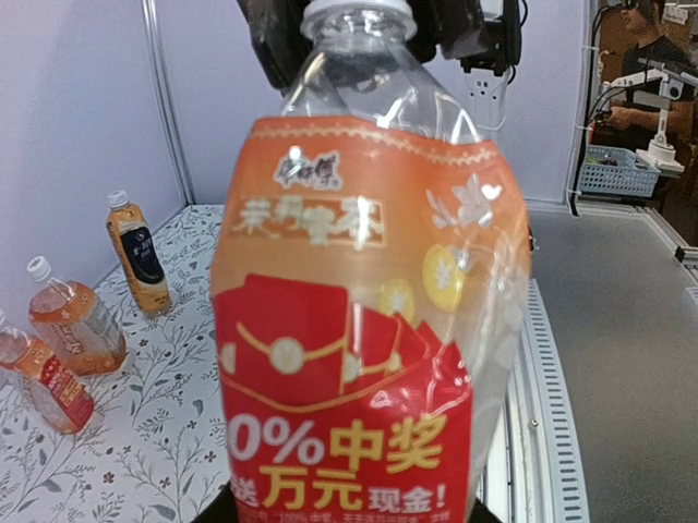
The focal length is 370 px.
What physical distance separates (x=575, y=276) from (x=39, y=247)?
0.987m

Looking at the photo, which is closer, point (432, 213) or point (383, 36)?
point (432, 213)

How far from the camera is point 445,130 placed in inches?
2.39

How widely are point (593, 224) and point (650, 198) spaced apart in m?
0.323

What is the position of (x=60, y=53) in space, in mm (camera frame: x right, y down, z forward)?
(-567, -405, 512)

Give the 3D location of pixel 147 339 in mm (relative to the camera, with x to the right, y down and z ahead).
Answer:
(-315, 131, 526)

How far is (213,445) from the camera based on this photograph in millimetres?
372

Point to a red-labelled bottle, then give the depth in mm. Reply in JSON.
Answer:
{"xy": [44, 384], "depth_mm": 312}

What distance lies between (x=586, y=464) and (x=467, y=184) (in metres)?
0.414

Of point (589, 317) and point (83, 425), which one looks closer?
point (83, 425)

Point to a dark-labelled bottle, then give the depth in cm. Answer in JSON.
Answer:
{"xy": [137, 254], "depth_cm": 51.3}

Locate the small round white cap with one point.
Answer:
(354,2)

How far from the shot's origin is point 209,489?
32.3 centimetres

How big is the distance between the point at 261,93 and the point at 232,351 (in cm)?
89.6

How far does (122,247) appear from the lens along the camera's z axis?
491 millimetres

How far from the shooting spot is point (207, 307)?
1.923 feet

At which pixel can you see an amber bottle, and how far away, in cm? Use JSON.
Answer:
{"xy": [72, 323], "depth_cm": 38.6}

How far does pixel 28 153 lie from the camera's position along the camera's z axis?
19.35 inches

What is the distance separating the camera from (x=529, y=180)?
796 mm

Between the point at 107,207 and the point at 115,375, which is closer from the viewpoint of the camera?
the point at 115,375

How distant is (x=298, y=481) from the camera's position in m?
0.044
